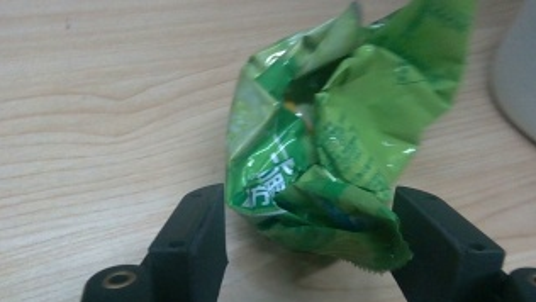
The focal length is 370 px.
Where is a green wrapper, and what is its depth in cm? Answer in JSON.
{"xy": [345, 89], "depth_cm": 13.2}
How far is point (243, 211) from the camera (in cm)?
10.1
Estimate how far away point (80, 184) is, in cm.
15.8
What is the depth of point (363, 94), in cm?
13.9
